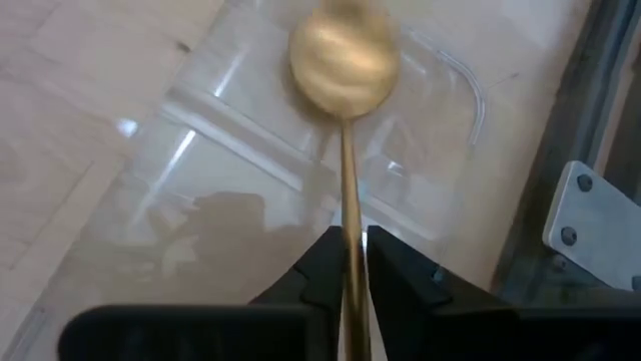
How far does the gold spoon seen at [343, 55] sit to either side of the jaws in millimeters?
For the fingers to line up with the gold spoon seen at [343, 55], the hand should shift 3mm left.

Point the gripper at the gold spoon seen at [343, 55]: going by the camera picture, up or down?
In the gripper's camera frame, the direction toward the gold spoon seen at [343, 55] is up.

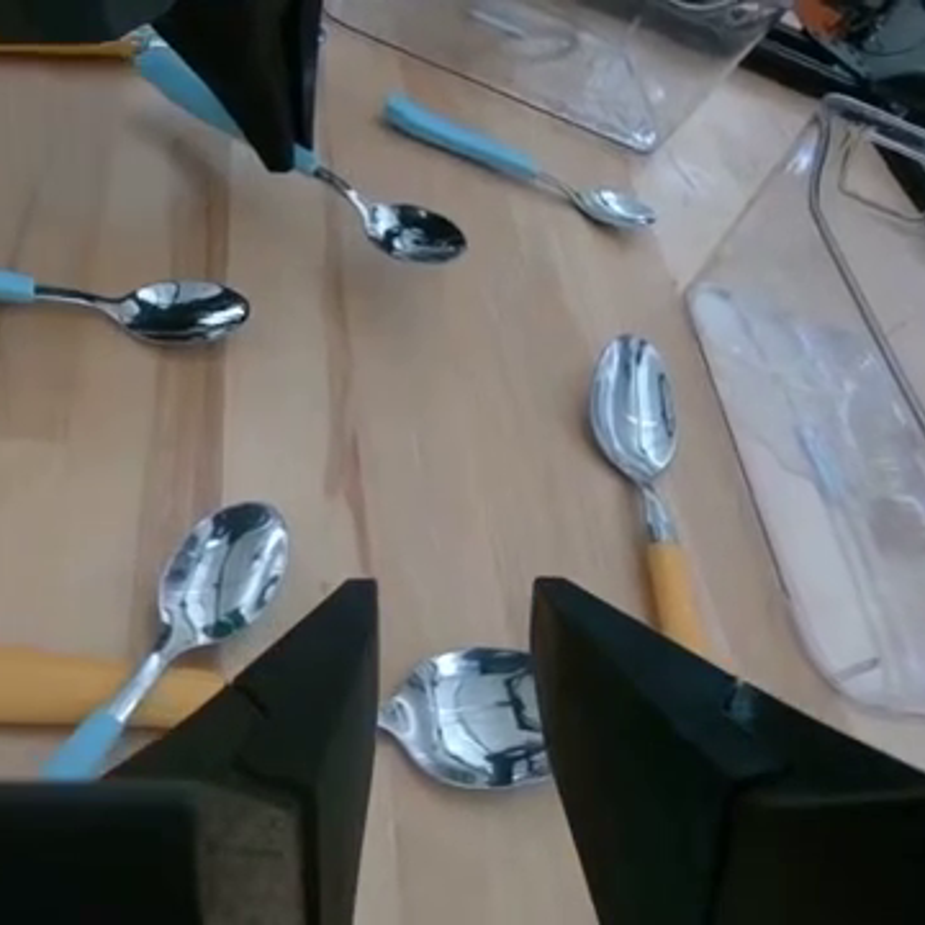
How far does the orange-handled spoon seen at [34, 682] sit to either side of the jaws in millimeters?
For the fingers to line up with the orange-handled spoon seen at [34, 682], the hand should shift 93mm left.

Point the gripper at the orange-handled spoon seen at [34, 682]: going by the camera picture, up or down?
In the gripper's camera frame, the direction toward the orange-handled spoon seen at [34, 682] is down.

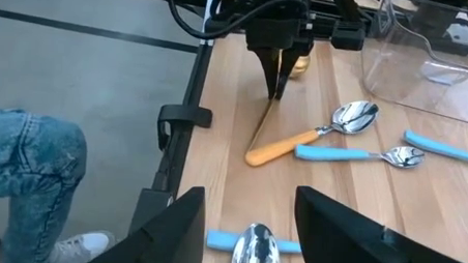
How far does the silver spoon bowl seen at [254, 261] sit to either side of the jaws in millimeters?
For the fingers to line up with the silver spoon bowl, the hand should shift 18mm right.

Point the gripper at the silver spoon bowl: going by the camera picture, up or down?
In the gripper's camera frame, the direction toward the silver spoon bowl is down.

